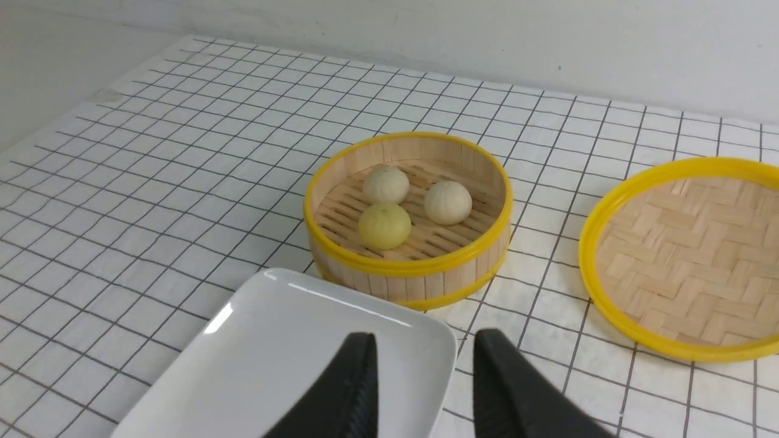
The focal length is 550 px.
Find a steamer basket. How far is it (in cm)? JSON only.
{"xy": [426, 274], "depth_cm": 51.6}
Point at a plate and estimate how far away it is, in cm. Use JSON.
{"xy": [252, 361], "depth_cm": 51.9}
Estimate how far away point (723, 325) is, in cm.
48.9
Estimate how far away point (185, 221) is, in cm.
68.8
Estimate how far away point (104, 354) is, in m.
0.545
